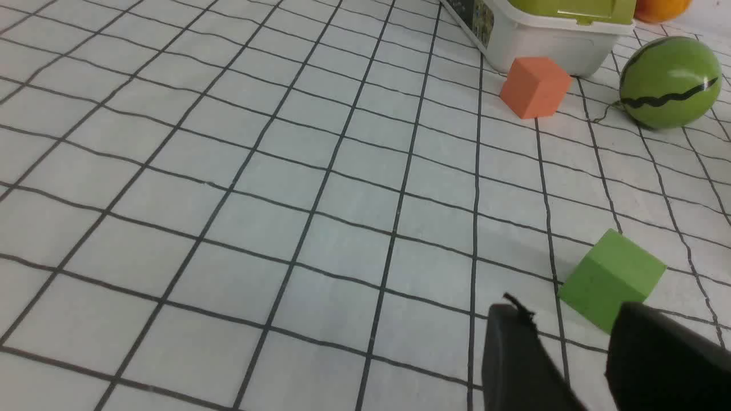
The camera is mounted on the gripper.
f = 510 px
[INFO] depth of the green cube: 10.2 inches.
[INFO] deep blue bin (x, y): Not in frame.
